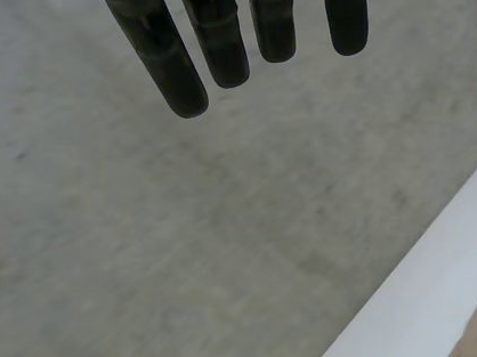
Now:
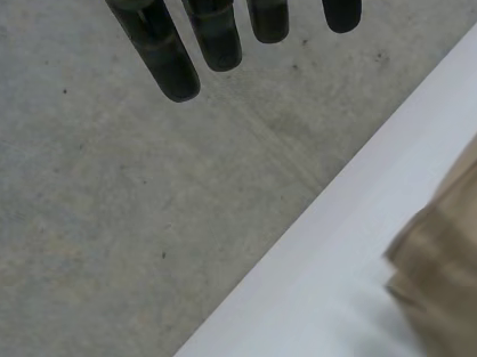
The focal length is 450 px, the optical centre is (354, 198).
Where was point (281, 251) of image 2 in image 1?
out of view
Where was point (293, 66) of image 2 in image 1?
[319, 211]
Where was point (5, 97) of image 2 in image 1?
[70, 256]
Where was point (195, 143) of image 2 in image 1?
[231, 286]
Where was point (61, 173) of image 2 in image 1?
[111, 322]
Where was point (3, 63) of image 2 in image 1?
[72, 227]
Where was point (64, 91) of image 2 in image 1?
[120, 248]
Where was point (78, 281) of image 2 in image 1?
out of view
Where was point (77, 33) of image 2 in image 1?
[133, 197]
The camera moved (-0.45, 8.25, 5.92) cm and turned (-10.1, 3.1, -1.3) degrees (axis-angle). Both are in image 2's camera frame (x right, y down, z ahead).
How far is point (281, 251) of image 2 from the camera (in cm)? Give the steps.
Match in image 1: out of view, so can't triangulate
Estimated depth ≈ 59.5 cm
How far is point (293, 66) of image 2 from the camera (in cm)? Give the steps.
Match in image 1: (319, 211)
Lens distortion: small
With the camera's turn undone = (319, 211) rotated by (10.1, -3.1, 1.3) degrees = (294, 130)
Shift in y = 130 − 66 = 64 px
Pixels from centre = 130 − 198 = -68 px
Depth = (focal length × move down − pixels from centre × move ahead) ÷ shift = (450 × 8.25 − (-68) × 5.92) ÷ 64 = (3712.5 − (-402.56)) ÷ 64 = 4115.06 ÷ 64 = 64.3 cm
